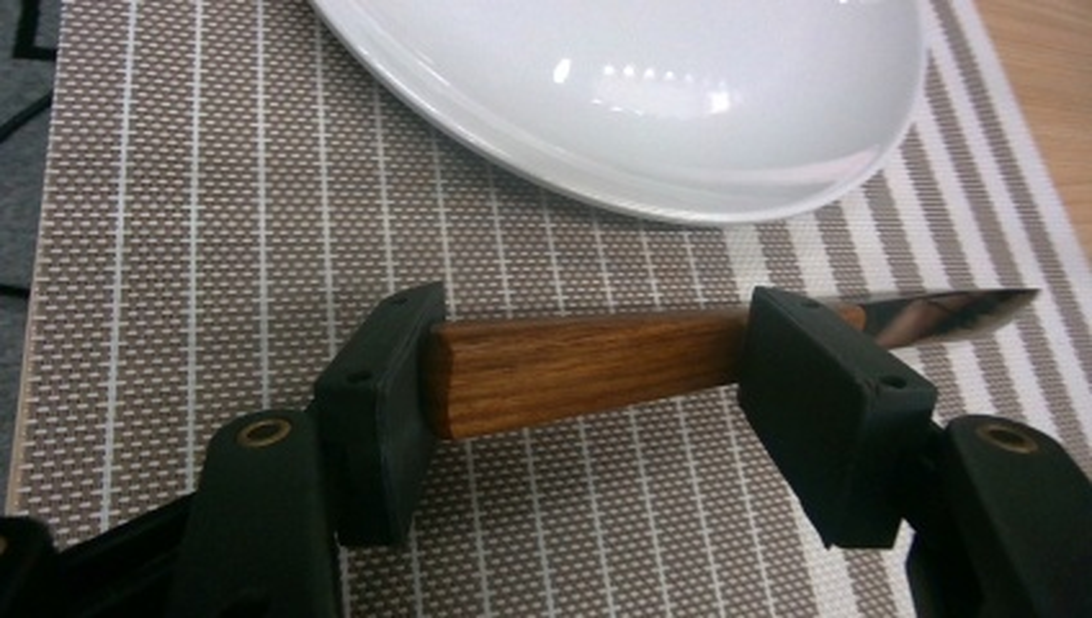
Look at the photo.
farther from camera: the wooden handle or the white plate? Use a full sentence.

Of the wooden handle and the white plate, the one with the larger depth is the white plate.

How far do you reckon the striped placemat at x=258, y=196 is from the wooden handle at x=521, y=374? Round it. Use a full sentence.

The distance separating the striped placemat at x=258, y=196 and the wooden handle at x=521, y=374 is roughly 3 inches.

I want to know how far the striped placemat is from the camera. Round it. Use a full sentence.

Looking through the camera, the striped placemat is about 5 inches away.

